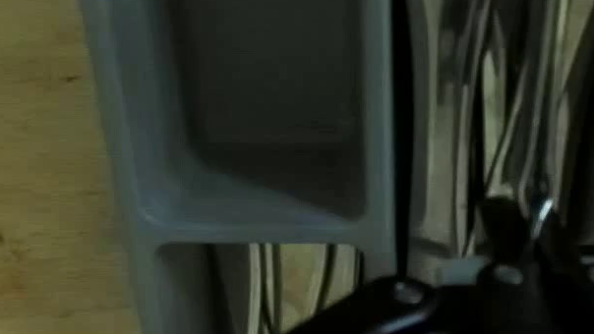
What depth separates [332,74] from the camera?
0.21 meters

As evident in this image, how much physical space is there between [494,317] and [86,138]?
16.7 cm

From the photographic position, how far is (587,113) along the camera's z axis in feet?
0.61

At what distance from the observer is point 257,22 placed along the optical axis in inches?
8.31

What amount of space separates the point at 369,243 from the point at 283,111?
52mm

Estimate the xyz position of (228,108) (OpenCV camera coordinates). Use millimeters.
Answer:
(-20, -18, 224)

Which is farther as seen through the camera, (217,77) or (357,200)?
(217,77)

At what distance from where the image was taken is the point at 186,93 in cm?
21.9

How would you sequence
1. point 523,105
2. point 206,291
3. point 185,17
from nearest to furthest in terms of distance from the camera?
point 523,105 → point 185,17 → point 206,291

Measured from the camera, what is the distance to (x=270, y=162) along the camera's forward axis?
220 mm

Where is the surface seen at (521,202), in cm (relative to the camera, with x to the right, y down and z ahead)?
(5.2, 0.8, 16.3)

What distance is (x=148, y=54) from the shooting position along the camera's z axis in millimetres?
198

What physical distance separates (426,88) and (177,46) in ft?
0.25

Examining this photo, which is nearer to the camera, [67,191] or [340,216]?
[340,216]

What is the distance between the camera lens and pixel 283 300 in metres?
0.23

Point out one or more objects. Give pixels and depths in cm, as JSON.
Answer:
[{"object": "metal utensil", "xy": [542, 67], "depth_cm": 17.2}, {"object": "cutlery tray", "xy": [379, 59], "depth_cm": 17.3}]

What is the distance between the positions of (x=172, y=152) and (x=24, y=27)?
0.06 m

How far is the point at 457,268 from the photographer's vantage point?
18.3cm
